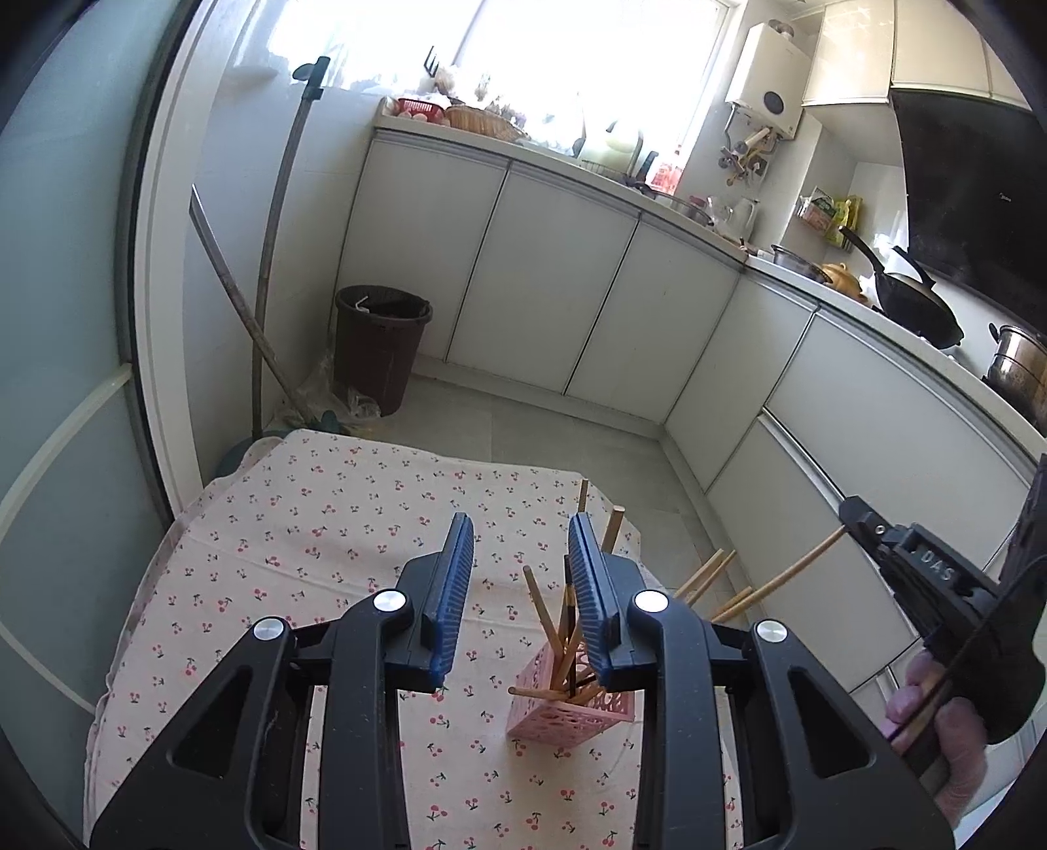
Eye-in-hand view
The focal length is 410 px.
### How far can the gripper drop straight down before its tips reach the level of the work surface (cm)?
To bring its tips level with the work surface, the hand must descend 28.2cm.

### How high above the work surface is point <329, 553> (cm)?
Point <329, 553> is 0.0cm above the work surface.

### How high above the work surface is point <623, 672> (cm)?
Measured up from the work surface, point <623, 672> is at 31.2cm.

